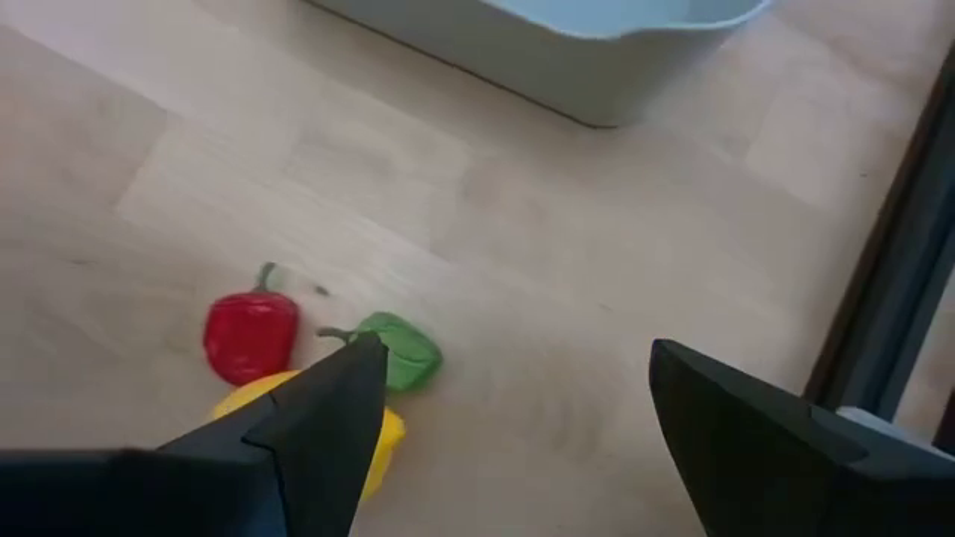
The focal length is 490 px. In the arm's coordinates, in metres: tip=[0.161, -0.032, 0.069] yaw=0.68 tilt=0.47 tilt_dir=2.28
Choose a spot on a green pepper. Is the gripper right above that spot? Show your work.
Green pepper: at (415, 358)
Going straight down, the gripper lands at: (511, 342)
Offset right in the image ≈ -0.034 m
Offset up in the image ≈ -0.004 m
Image right, in the arm's axes = (cos(yaw), sin(yaw)) = (cos(0.68), sin(0.68)) = (0.778, 0.629)
Image up, in the arm's axes = (-sin(yaw), cos(yaw)) = (-0.629, 0.778)
Move = offset right × image right + offset up × image up = -0.034 × (0.778, 0.629) + (-0.004) × (-0.629, 0.778) = (-0.024, -0.024) m
New position = tip + move = (0.161, -0.032) + (-0.024, -0.024) = (0.137, -0.056) m
Length of the move = √((-0.024)² + (-0.024)²) = 0.034 m
Lined up (within 0.02 m)? 0.034 ≥ 0.02, so no
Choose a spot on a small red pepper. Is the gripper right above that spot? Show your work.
Small red pepper: at (254, 318)
Going straight down, the gripper lands at: (511, 342)
Offset right in the image ≈ -0.092 m
Offset up in the image ≈ 0.009 m
Image right, in the arm's axes = (cos(yaw), sin(yaw)) = (cos(0.68), sin(0.68)) = (0.778, 0.629)
Image up, in the arm's axes = (-sin(yaw), cos(yaw)) = (-0.629, 0.778)
Move = offset right × image right + offset up × image up = -0.092 × (0.778, 0.629) + 0.009 × (-0.629, 0.778) = (-0.077, -0.051) m
New position = tip + move = (0.161, -0.032) + (-0.077, -0.051) = (0.084, -0.083) m
Length of the move = √((-0.077)² + (-0.051)²) = 0.092 m
Lined up (within 0.02 m)? 0.092 ≥ 0.02, so no
